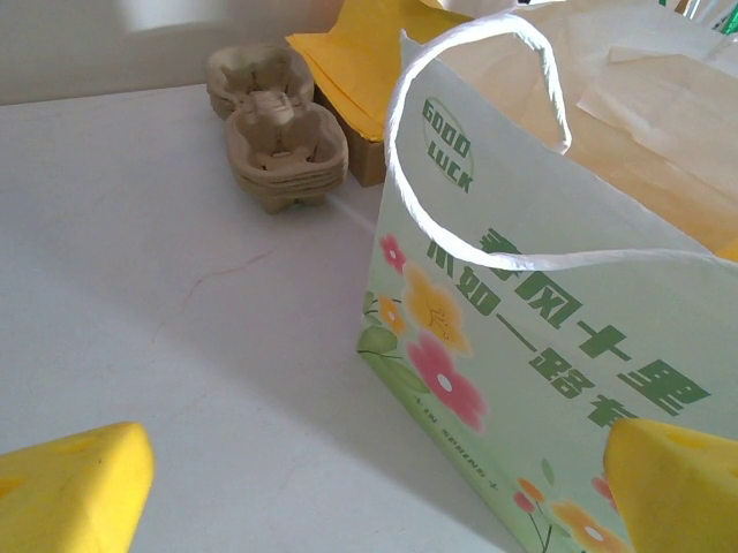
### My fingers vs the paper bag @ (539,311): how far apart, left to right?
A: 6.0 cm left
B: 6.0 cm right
B

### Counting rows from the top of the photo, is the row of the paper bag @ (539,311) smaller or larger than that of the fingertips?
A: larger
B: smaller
B

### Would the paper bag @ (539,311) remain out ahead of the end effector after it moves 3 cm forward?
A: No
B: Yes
B

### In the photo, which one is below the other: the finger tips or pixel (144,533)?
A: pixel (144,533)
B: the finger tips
A

